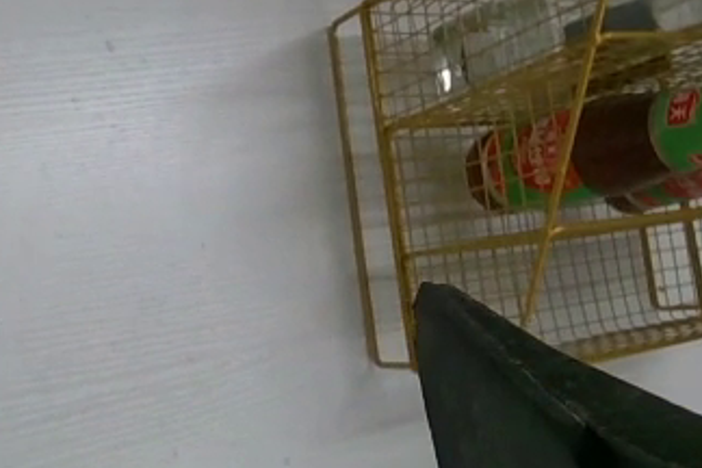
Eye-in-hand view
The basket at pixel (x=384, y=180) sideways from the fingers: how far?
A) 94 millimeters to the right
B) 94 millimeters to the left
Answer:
A
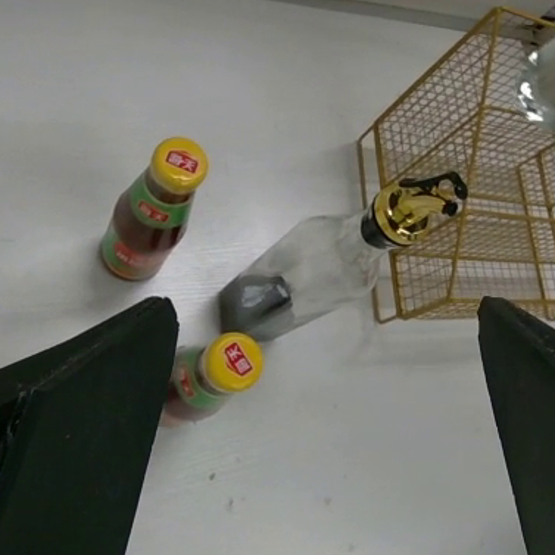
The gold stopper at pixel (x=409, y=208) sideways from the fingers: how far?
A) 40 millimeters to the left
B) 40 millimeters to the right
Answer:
B
